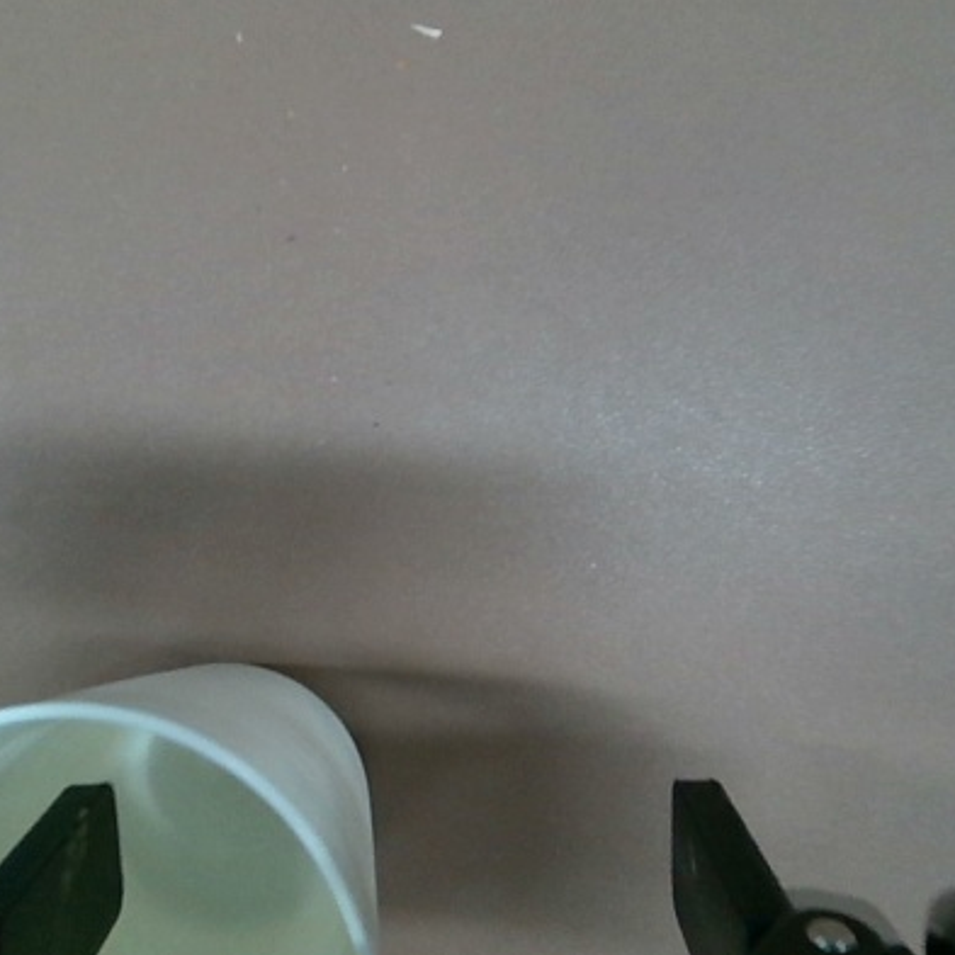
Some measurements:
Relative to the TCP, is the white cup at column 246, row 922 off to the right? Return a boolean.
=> false
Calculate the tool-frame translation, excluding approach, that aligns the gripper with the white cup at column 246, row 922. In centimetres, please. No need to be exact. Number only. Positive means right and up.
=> (-3, -4)
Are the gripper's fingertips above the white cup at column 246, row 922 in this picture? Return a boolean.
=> true
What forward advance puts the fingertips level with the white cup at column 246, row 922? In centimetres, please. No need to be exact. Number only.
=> 2
